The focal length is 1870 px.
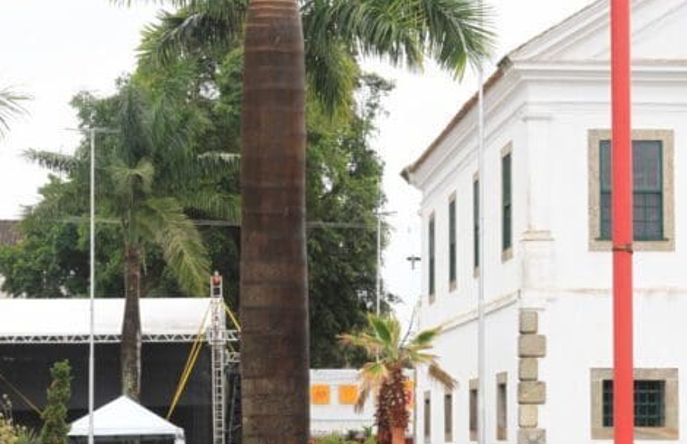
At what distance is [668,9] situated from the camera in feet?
109

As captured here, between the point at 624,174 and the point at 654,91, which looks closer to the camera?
the point at 624,174

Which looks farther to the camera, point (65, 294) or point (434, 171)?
point (65, 294)

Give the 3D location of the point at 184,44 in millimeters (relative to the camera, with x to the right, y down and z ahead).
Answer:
(-2185, -2447, 25710)

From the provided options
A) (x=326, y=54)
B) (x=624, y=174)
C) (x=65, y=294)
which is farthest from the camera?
(x=65, y=294)

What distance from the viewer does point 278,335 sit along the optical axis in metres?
12.5

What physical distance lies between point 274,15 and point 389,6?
9550mm

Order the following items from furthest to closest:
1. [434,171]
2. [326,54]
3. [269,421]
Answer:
1. [434,171]
2. [326,54]
3. [269,421]

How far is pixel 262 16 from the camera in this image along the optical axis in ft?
43.3

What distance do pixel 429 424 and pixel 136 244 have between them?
323 inches

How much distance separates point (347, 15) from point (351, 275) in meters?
36.5

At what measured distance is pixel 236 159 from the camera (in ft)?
158

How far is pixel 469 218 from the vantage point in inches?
1517

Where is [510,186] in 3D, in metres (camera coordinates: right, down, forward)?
(3.05, -0.65, 34.22)

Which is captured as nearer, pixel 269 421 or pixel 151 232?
pixel 269 421

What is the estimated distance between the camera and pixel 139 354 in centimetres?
4417

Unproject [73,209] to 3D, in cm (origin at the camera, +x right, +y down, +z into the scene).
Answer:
(-680, -32, 4684)

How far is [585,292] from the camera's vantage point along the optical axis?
107 feet

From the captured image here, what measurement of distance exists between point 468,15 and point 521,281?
12069mm

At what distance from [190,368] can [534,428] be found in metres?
15.3

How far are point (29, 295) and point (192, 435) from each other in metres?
21.1

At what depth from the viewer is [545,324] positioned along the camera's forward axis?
32.6m

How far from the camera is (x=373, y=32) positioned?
23.9 m
